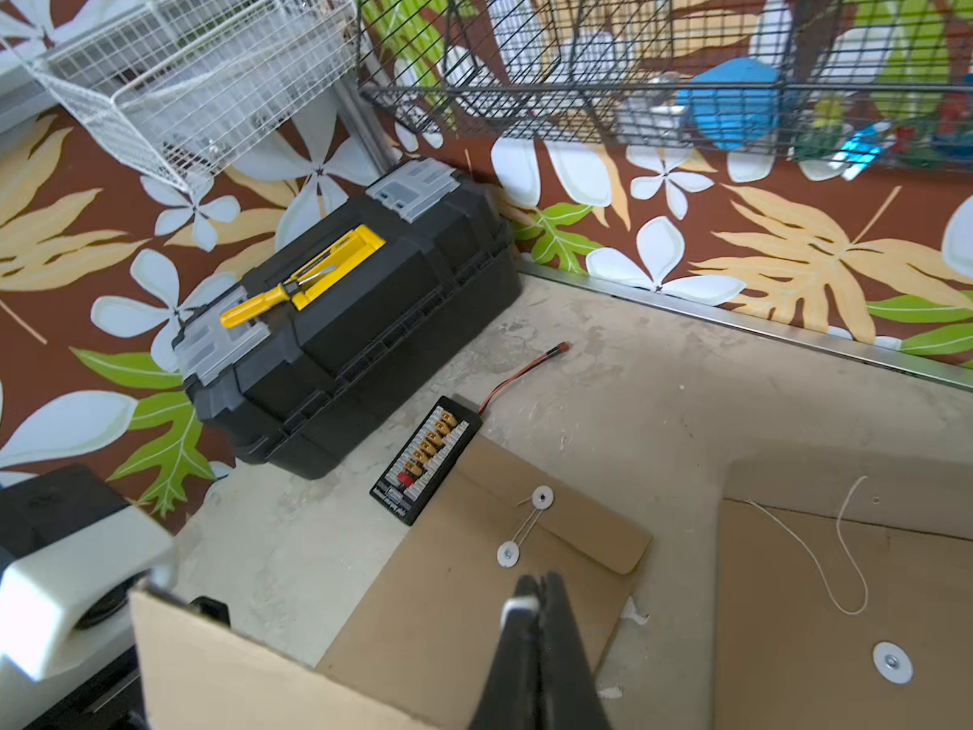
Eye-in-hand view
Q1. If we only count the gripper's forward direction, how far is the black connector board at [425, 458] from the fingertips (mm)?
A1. 333

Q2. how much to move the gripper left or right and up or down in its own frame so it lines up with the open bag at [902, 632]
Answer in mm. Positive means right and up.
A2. (282, -226)

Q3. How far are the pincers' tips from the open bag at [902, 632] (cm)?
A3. 38.6

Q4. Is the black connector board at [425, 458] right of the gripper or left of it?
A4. left

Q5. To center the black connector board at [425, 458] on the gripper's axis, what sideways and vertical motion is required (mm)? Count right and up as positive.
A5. (-135, -229)

